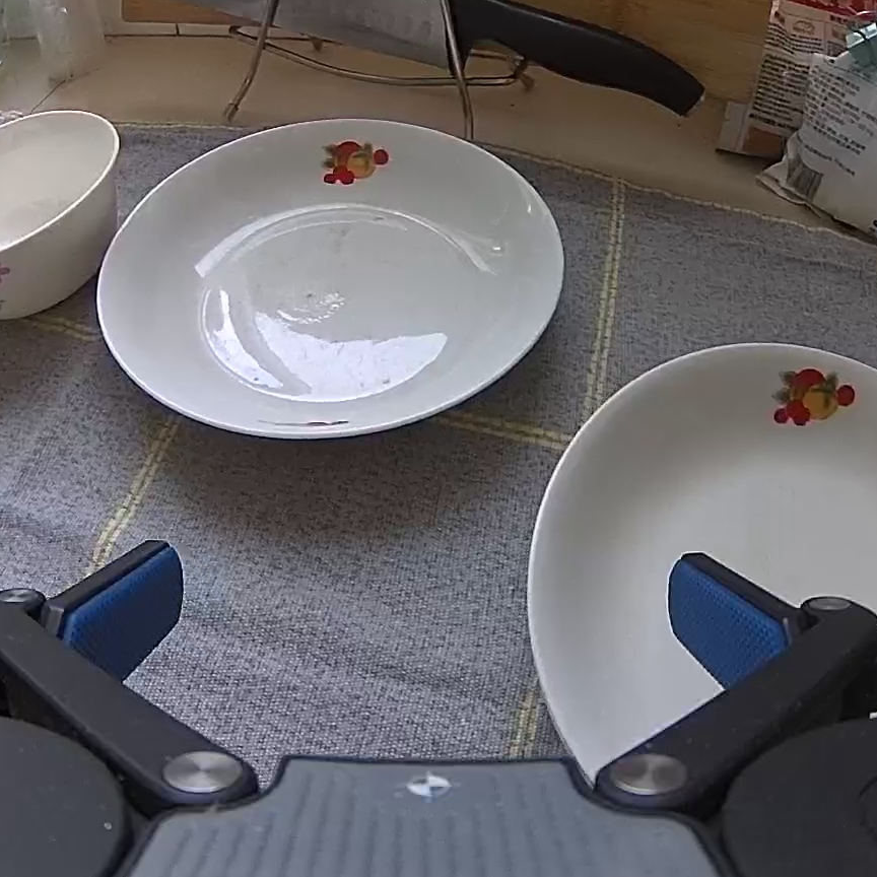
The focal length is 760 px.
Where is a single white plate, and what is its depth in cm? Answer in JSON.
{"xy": [331, 281], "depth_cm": 31.3}
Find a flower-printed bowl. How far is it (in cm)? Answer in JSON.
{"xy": [6, 208], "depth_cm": 32.5}
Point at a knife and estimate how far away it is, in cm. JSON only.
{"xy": [412, 8], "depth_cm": 34.2}
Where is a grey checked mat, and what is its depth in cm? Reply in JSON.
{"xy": [352, 546], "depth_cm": 24.1}
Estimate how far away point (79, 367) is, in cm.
28.5
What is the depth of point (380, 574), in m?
0.235
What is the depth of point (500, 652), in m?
0.219
